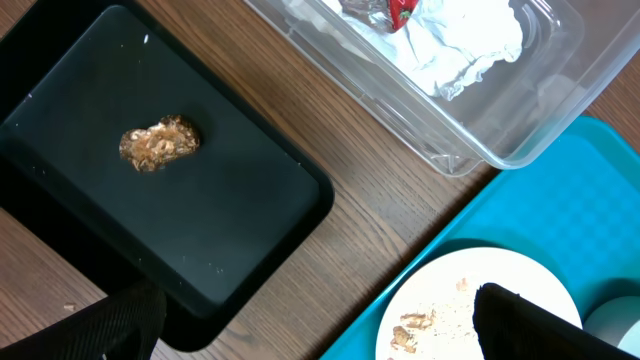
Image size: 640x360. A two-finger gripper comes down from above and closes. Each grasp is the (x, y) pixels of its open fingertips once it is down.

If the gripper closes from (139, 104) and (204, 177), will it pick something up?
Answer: Yes

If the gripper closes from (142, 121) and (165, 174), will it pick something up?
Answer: Yes

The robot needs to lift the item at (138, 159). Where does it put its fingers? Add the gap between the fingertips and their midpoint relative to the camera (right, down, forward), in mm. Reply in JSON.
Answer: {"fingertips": [[153, 115], [176, 175]], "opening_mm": 57, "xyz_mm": [-139, -32, 287]}

